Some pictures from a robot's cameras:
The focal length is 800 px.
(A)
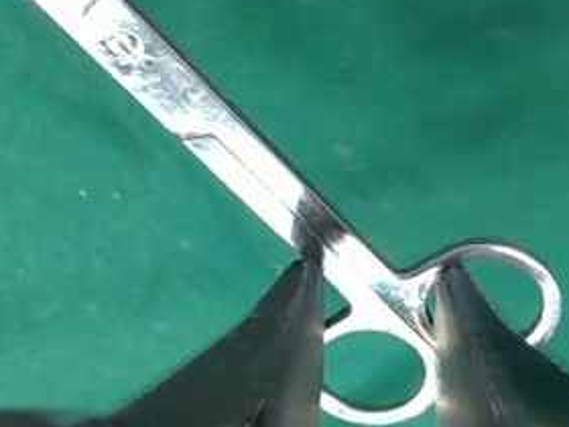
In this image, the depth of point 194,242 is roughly twenty-two centimetres.
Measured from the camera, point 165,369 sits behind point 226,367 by eighteen centimetres.
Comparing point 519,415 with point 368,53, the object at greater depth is point 368,53.
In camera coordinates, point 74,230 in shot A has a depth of twenty-two centimetres.
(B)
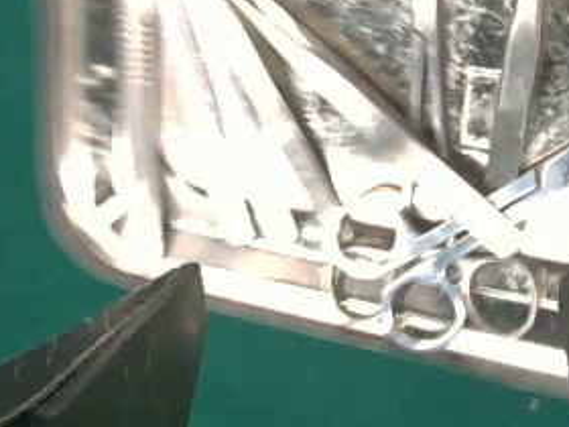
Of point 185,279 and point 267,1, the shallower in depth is point 185,279.
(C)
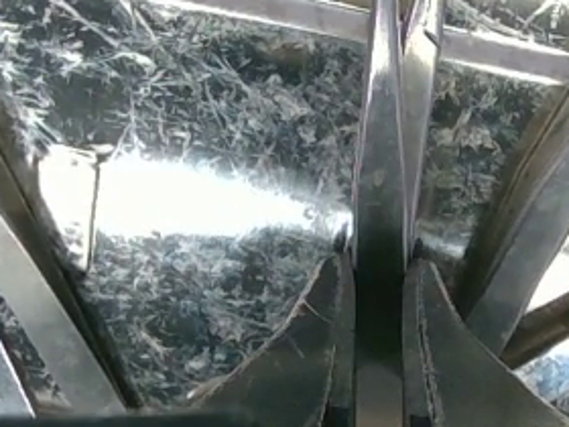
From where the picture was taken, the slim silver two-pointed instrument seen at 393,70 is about fourteen centimetres away.
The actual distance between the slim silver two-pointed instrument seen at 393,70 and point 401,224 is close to three centimetres.
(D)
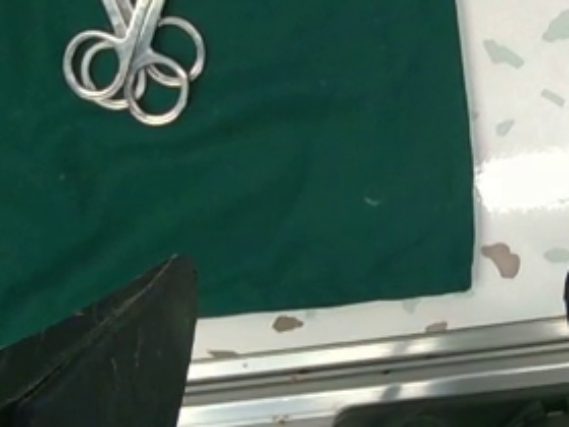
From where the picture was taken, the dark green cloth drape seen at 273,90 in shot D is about thirty-four centimetres away.
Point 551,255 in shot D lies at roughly thirty-four centimetres from the camera.
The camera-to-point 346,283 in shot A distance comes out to fifteen centimetres.
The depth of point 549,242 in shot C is fourteen centimetres.
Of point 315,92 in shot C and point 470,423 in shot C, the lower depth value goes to point 470,423 in shot C.
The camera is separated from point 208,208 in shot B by twenty-nine centimetres.
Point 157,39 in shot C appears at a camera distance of fourteen centimetres.
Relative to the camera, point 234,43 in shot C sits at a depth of fourteen centimetres.
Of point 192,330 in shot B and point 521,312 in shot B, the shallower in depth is point 192,330 in shot B.
